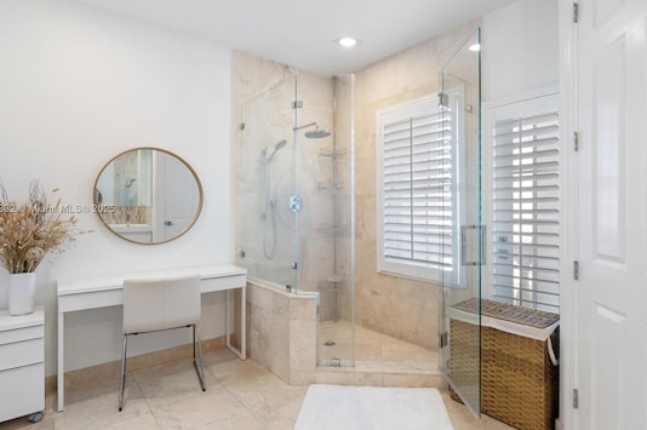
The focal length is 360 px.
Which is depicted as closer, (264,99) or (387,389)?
(387,389)

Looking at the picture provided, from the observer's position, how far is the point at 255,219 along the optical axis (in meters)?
3.39

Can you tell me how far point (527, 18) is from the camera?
7.93ft

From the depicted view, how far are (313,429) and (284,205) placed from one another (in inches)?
64.2

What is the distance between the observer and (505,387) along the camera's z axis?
6.86 feet

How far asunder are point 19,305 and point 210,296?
4.35 ft

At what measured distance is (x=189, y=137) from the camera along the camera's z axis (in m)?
3.26

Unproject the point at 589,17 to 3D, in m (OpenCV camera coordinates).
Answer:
(1.28, -0.95, 1.65)

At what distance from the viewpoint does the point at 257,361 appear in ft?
10.2

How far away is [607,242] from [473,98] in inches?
47.2

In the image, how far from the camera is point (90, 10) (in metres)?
2.79

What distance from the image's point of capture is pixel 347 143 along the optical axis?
286cm

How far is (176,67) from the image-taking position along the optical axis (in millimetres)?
3178

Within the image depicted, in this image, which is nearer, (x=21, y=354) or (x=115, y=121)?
(x=21, y=354)

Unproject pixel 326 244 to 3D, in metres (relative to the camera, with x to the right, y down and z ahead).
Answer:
(0.03, 0.23, 2.90)

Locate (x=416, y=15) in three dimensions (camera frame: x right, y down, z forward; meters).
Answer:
(0.72, -1.54, 2.73)

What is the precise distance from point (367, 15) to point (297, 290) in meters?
2.17

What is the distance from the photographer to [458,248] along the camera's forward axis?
2.51 meters

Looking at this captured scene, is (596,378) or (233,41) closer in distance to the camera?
(596,378)

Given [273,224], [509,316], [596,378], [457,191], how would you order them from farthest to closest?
[273,224]
[457,191]
[509,316]
[596,378]

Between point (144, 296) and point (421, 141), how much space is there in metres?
2.41

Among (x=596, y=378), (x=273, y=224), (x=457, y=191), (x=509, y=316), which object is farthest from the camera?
(x=273, y=224)

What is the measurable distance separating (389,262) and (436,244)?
62 cm
